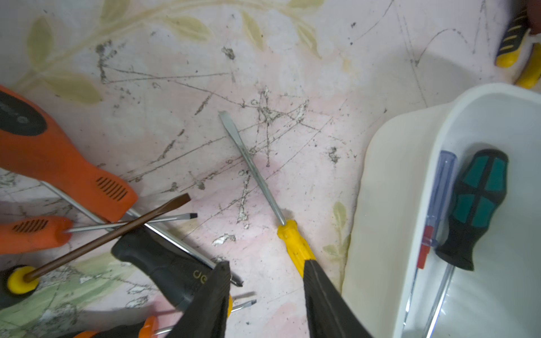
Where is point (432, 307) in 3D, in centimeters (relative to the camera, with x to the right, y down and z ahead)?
(17.4, 14.0, 19.9)

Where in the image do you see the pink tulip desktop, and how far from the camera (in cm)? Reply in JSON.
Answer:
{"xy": [292, 73], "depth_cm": 14.8}

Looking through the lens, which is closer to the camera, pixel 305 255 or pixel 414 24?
pixel 305 255

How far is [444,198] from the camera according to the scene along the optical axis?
17.3 cm

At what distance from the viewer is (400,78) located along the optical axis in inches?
6.75

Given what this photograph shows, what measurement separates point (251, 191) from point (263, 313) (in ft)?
0.34

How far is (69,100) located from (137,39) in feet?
0.18

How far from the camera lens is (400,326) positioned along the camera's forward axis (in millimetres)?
109

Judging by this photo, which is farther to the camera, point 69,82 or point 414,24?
point 414,24

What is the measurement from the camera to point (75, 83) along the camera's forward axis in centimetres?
11.6

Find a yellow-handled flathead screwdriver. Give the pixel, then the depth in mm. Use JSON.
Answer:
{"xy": [294, 248], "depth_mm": 147}

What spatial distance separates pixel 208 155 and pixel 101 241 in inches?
3.12

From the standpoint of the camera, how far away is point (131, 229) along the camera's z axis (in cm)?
11.7

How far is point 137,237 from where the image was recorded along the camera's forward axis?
0.392 ft

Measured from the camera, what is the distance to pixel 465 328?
7.76 inches

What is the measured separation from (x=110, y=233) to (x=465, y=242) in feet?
0.95

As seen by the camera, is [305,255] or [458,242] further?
[458,242]

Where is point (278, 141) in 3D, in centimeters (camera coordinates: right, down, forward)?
(0.9, -1.7, 15.1)

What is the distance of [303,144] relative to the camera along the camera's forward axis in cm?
15.6
